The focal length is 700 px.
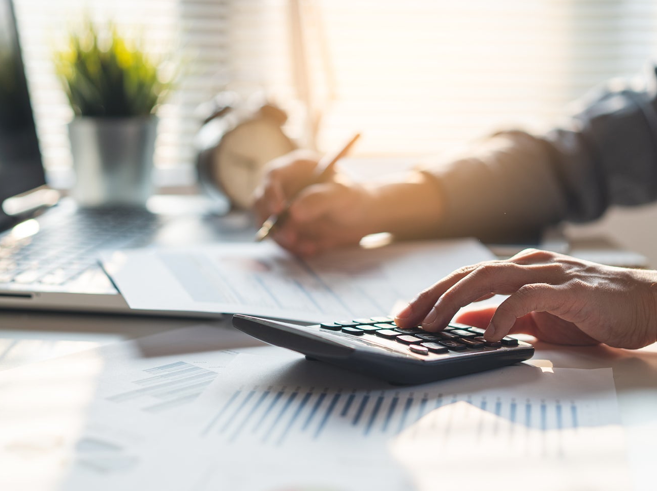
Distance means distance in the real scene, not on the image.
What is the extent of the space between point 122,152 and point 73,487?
0.87 meters

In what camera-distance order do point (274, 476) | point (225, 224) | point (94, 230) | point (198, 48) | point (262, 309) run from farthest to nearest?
point (198, 48) > point (225, 224) > point (94, 230) > point (262, 309) > point (274, 476)

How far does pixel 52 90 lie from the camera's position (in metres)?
1.52

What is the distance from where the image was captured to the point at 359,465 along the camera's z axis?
1.04ft

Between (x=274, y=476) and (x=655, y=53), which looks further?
(x=655, y=53)

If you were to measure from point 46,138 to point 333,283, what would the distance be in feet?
3.71

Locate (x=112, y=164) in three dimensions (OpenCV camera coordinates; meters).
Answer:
(-0.34, -0.13, 1.10)

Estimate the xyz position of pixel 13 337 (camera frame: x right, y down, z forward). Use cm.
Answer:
(-24, 7, 53)

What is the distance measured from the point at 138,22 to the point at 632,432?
127cm

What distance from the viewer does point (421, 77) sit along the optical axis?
5.38ft

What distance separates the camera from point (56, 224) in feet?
3.09

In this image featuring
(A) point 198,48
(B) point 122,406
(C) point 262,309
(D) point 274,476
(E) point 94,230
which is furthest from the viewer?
(A) point 198,48

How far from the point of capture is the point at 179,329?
0.56 metres

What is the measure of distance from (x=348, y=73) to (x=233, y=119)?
0.53 meters

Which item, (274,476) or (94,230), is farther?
(94,230)

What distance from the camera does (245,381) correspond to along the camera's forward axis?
1.42 ft

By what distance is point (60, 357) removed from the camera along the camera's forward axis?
48cm

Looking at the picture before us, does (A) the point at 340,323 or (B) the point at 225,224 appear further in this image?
(B) the point at 225,224

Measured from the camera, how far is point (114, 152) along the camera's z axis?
1.10 m

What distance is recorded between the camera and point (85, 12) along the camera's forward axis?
115cm

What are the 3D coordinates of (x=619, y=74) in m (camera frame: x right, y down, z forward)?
(0.71, -0.42, 1.70)

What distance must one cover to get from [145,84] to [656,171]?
0.79 metres

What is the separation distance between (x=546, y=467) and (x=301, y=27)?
107cm
